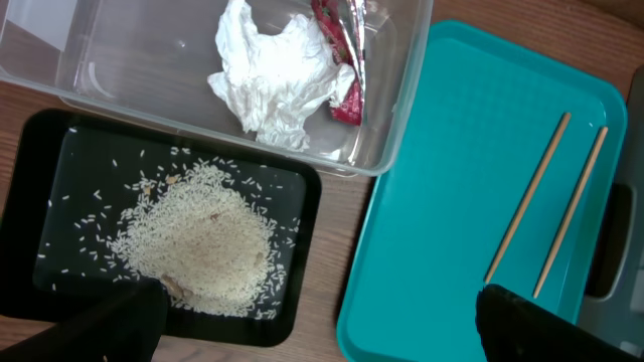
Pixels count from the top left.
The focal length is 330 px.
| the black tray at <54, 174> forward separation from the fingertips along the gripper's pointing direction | 218 mm. |
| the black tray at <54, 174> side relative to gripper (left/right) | Left. |
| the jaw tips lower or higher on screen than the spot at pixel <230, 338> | Higher. |
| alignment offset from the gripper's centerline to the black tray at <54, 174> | Left by 264 mm and down by 61 mm. |
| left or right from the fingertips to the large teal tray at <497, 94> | Right. |
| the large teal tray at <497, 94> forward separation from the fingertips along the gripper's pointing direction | 340 mm. |
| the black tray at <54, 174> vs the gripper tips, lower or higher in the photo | Higher. |
